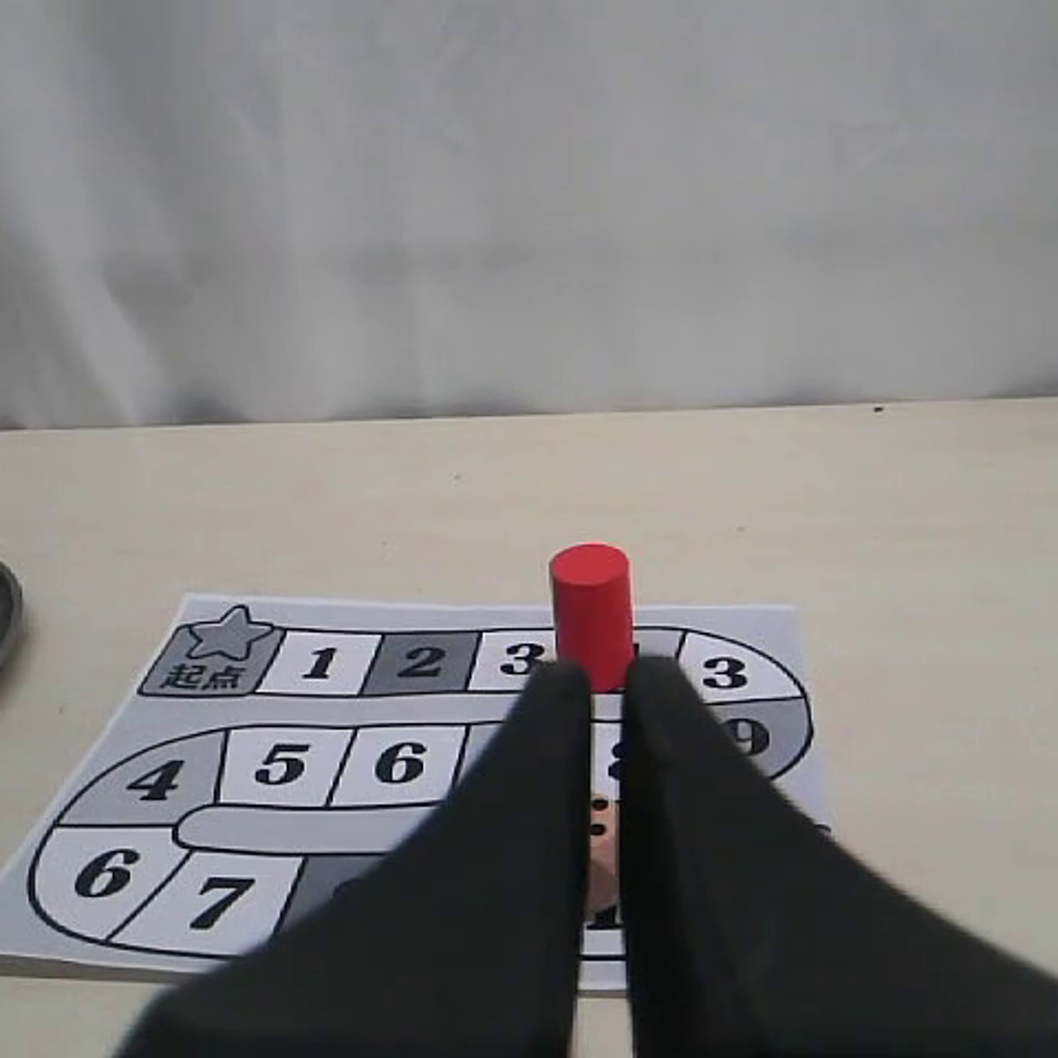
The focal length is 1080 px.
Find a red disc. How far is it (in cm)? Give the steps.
Position in the image: (589, 574)
Edges: (588, 545), (597, 690)
Apparent span = sqrt((597 - 588)^2 + (690 - 545)^2) = 145 px
Actual span: about 6.1 cm
Distance = focal length * actual span / apparent span = 1080 * 6.1 / 145 = 45.4 cm
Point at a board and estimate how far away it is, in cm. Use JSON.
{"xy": [292, 732], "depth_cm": 45.0}
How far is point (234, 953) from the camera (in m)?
0.352
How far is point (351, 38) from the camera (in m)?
0.623
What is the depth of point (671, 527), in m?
0.588
